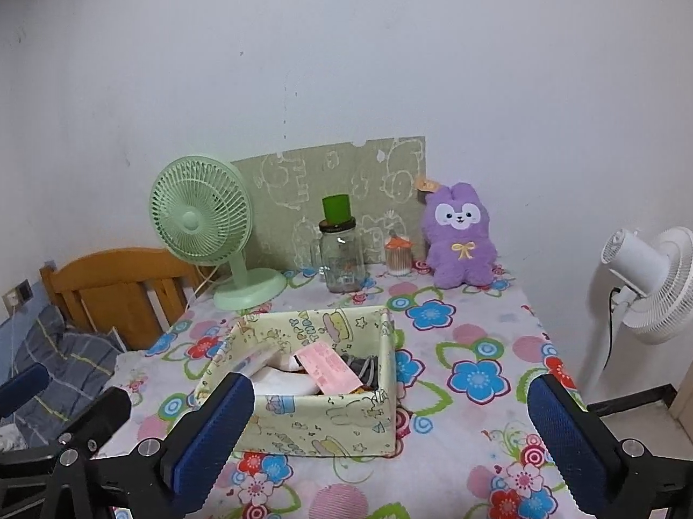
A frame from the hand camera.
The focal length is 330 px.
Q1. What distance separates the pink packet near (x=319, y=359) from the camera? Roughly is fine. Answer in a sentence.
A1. The pink packet near (x=319, y=359) appears at a camera distance of 0.36m.

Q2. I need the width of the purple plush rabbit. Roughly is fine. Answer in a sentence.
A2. The width of the purple plush rabbit is 0.12m.

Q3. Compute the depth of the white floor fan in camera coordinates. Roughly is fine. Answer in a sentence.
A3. Relative to the camera, the white floor fan sits at a depth of 0.54m.

